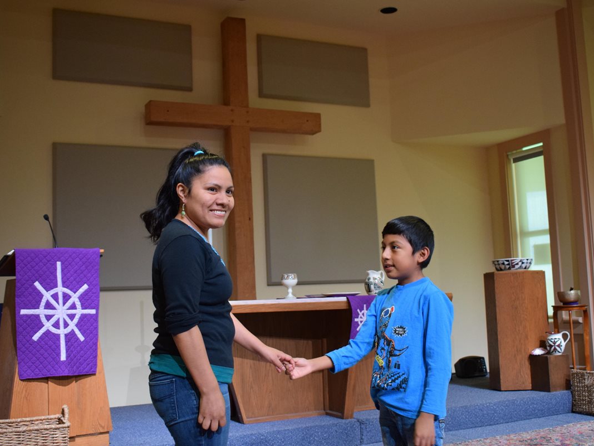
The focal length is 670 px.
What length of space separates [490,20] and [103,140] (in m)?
3.29

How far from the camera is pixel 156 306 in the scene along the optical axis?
5.24 feet

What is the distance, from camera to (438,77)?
5.85 m

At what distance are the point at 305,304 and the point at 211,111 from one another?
2.08 m

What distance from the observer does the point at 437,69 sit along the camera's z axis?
5.87m

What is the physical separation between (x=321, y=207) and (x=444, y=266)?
133 cm

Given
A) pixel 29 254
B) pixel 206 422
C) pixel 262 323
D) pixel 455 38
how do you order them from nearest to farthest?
pixel 206 422
pixel 29 254
pixel 262 323
pixel 455 38

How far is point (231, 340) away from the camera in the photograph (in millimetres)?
1601

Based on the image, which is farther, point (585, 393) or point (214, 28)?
point (214, 28)

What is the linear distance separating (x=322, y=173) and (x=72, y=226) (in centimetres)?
206

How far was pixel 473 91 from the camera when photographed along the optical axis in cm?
565

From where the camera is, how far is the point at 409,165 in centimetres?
606

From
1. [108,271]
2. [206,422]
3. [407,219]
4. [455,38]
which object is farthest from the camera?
[455,38]

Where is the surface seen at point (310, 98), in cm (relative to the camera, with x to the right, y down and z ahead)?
(11, -106, 573)

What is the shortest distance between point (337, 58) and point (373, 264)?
5.98ft

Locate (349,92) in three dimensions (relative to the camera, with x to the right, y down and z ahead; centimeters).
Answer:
(47, -115, 591)

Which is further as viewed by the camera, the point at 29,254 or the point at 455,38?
the point at 455,38

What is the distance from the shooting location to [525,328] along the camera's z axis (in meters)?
4.50

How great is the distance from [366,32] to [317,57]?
1.92 feet

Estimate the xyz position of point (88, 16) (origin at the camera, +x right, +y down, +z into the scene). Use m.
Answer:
(-1.54, -1.53, 5.00)

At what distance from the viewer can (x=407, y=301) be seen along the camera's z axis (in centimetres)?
198

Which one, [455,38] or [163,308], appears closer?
[163,308]

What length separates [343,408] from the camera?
370 cm
